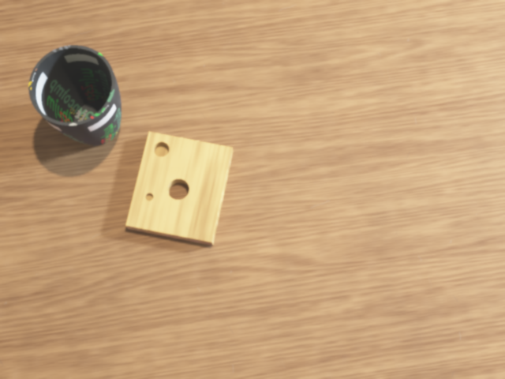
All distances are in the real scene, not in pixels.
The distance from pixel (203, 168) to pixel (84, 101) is 0.11 metres.
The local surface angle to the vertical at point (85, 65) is 5 deg.
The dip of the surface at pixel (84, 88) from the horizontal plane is 79 deg.
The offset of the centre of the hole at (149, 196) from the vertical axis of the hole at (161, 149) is 0.04 metres.
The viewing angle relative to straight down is 14 deg.
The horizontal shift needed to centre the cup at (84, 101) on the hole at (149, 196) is 0.08 metres.
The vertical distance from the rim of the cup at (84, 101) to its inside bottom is 0.07 metres.
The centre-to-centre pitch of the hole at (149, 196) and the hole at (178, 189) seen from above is 0.02 metres.
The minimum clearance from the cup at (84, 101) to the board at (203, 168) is 0.02 metres.
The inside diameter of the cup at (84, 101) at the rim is 0.05 metres.
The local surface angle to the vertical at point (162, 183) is 90 deg.
